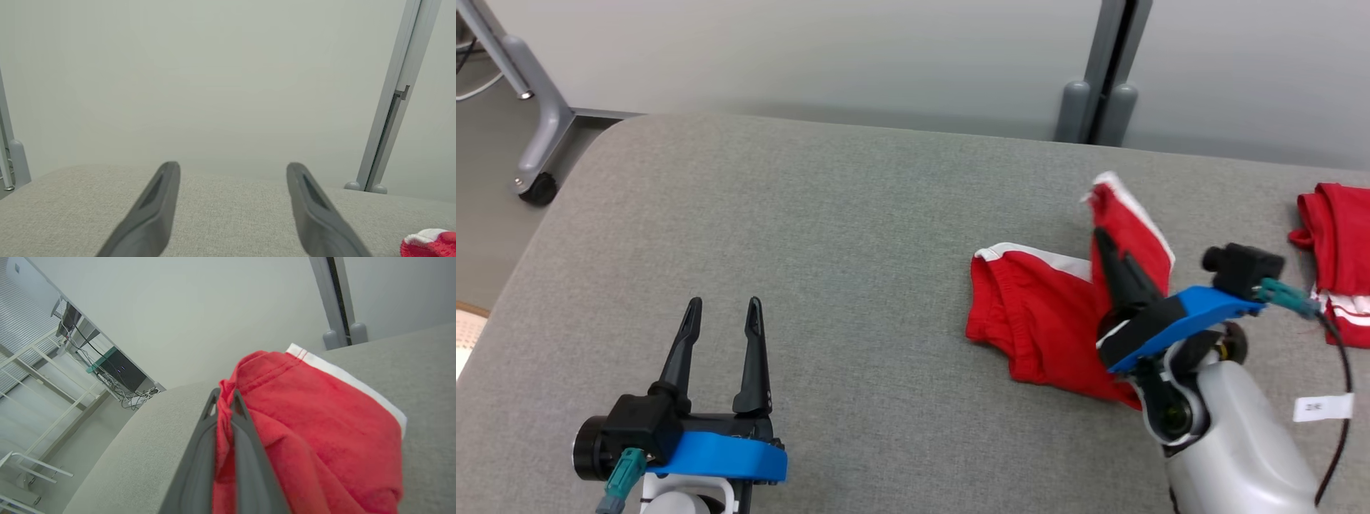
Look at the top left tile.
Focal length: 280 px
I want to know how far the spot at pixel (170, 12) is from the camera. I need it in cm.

Around 67.7 centimeters

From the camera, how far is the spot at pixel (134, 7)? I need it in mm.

Around 688 millimeters

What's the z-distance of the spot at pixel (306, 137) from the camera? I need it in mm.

Around 718 millimeters

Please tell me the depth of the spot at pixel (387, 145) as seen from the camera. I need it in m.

Around 0.695 meters

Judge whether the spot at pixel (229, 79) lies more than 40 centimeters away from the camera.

Yes

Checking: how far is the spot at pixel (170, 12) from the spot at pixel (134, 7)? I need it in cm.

Around 8.8 centimeters

